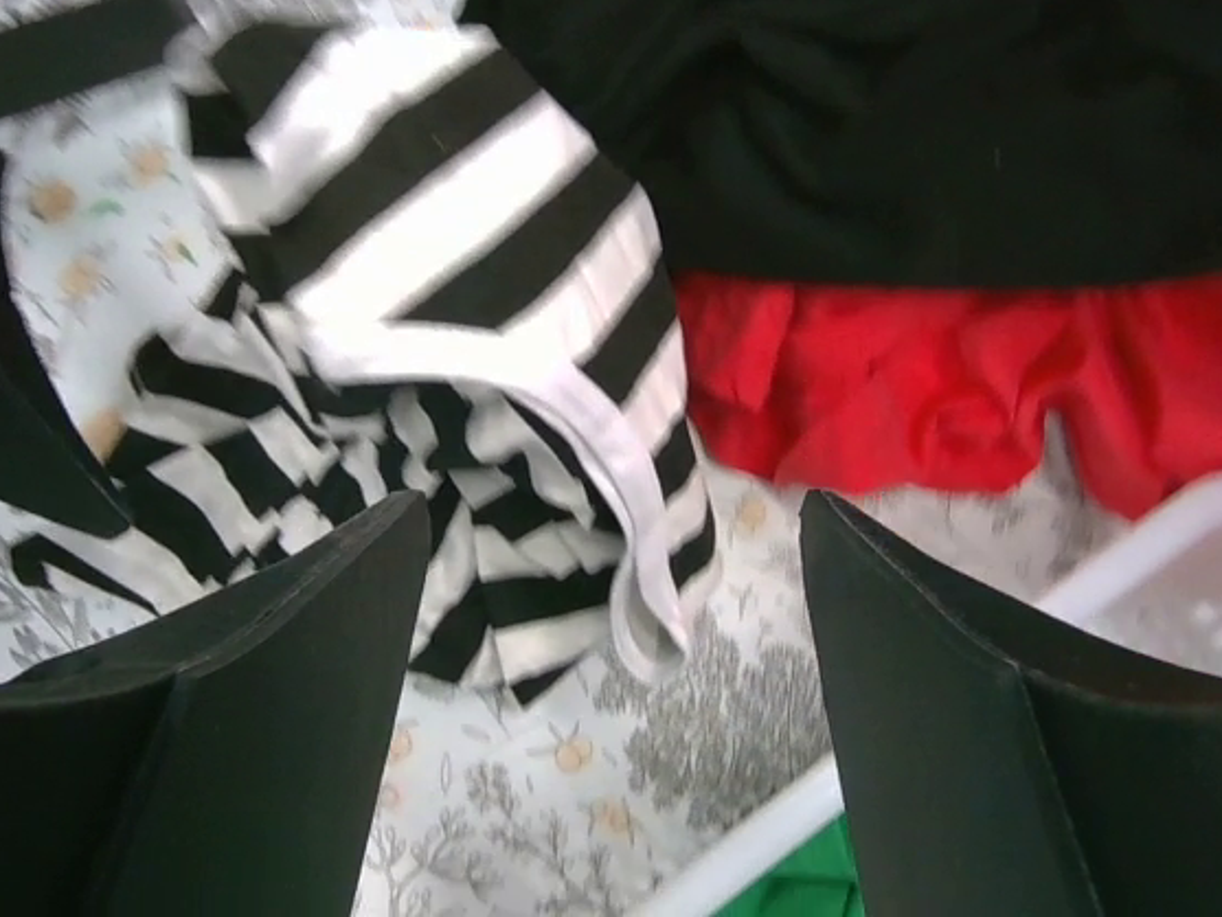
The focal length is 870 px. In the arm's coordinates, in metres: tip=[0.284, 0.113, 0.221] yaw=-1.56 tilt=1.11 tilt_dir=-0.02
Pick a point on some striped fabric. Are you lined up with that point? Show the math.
Striped fabric: pixel (439, 323)
Spot straight below the gripper: (592, 559)
Gap right in the image ≈ -0.039 m
Gap up in the image ≈ 0.050 m
Image right, in the arm's axes = (cos(yaw), sin(yaw)) = (cos(-1.56), sin(-1.56)) = (0.011, -1.000)
Image up, in the arm's axes = (-sin(yaw), cos(yaw)) = (1.000, 0.011)
Move = gap right × image right + gap up × image up = -0.039 × (0.011, -1.000) + 0.050 × (1.000, 0.011) = (0.050, 0.040) m
New position = tip + move = (0.284, 0.113) + (0.050, 0.040) = (0.334, 0.153) m
Length of the move = √(0.050² + 0.040²) = 0.064 m
Lined up (within 0.02 m)? 0.064 ≥ 0.02, so no
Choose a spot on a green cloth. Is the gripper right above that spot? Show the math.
Green cloth: pixel (810, 882)
Spot straight below the gripper: (592, 559)
Gap right in the image ≈ 0.077 m
Gap up in the image ≈ -0.109 m
Image right, in the arm's axes = (cos(yaw), sin(yaw)) = (cos(-1.56), sin(-1.56)) = (0.011, -1.000)
Image up, in the arm's axes = (-sin(yaw), cos(yaw)) = (1.000, 0.011)
Move = gap right × image right + gap up × image up = 0.077 × (0.011, -1.000) + (-0.109) × (1.000, 0.011) = (-0.108, -0.078) m
New position = tip + move = (0.284, 0.113) + (-0.108, -0.078) = (0.176, 0.035) m
Length of the move = √((-0.108)² + (-0.078)²) = 0.133 m
Lined up (within 0.02 m)? 0.133 ≥ 0.02, so no
